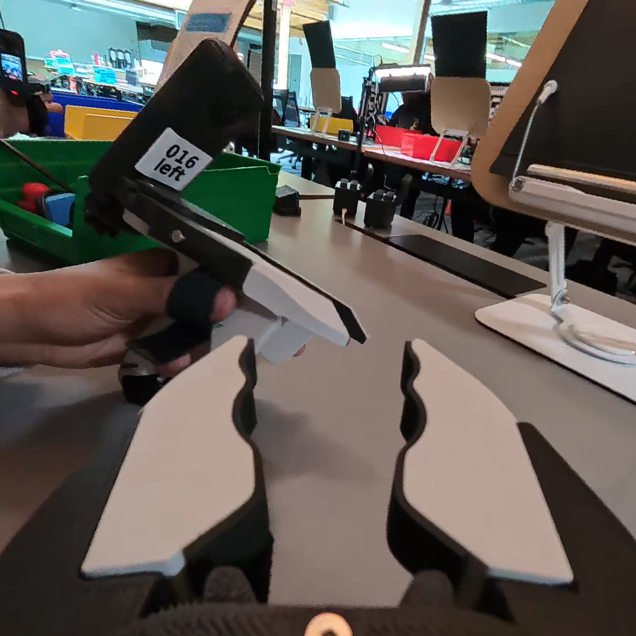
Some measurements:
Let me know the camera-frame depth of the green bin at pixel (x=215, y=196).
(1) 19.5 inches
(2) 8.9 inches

1

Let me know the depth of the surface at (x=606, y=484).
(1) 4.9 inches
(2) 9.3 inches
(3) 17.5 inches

2

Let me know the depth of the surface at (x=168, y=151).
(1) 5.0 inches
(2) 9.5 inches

2

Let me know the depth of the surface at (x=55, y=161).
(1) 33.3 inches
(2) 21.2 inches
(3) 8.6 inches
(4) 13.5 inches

2

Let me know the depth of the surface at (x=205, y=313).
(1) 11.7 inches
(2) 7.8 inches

2

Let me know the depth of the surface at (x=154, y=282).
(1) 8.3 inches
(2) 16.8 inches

1

